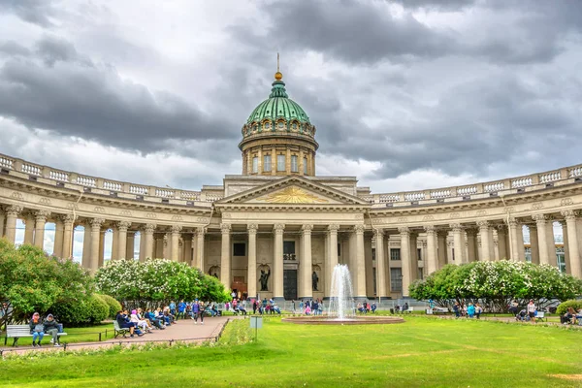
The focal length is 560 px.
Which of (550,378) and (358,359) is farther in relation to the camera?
(358,359)

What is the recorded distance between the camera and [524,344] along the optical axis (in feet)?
71.0

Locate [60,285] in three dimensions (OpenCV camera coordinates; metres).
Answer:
(-10.73, 4.27, 25.95)

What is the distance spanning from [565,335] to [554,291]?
1812 centimetres

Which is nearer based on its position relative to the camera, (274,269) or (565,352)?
(565,352)

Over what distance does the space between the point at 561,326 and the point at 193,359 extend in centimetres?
2127

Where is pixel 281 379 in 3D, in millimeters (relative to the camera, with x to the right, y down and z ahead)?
(-236, 4750, 14242)

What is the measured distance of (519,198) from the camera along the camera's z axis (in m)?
55.5

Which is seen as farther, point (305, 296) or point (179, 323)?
point (305, 296)

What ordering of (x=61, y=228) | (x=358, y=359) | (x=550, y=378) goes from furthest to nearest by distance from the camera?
(x=61, y=228) > (x=358, y=359) > (x=550, y=378)

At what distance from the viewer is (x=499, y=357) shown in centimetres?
1808

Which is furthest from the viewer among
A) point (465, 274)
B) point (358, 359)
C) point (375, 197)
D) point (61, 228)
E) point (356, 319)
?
point (375, 197)

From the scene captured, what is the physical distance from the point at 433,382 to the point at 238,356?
7532mm

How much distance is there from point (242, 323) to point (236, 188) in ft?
101

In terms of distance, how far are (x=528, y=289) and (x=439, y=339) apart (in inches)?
815

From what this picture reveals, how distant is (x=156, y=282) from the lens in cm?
4184

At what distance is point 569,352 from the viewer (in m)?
19.2

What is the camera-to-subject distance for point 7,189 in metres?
45.7

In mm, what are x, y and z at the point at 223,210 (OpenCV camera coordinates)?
(-7443, 1767, 61500)

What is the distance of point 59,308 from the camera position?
29.9 meters

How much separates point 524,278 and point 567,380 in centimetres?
2977

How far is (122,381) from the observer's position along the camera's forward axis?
14375 mm

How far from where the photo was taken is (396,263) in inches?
3113
